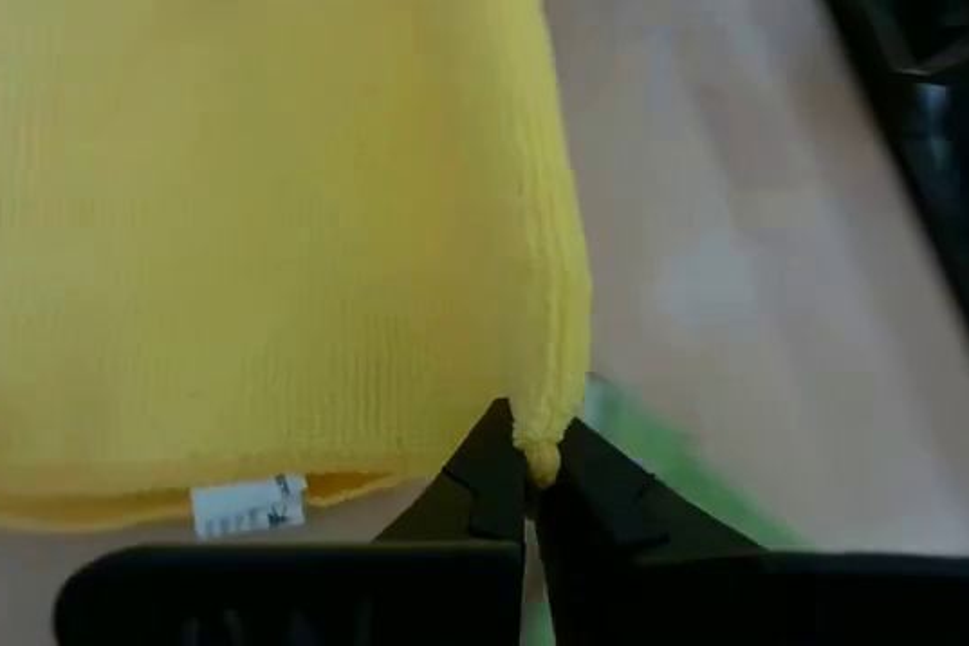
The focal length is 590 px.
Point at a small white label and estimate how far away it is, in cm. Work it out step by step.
Pixel: (242, 507)
Edges: (193, 515), (300, 498)
Span in the image = √((300 - 193)² + (515 - 498)²) = 108 px
Real span ≈ 2.1 cm
Depth = focal length · real span / span in the image = 590 · 2.1 / 108 = 11.5 cm
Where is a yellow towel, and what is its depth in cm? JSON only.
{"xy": [242, 273], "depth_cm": 13.7}
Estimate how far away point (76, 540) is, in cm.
11.2
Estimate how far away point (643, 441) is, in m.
0.158
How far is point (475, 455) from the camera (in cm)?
7.9
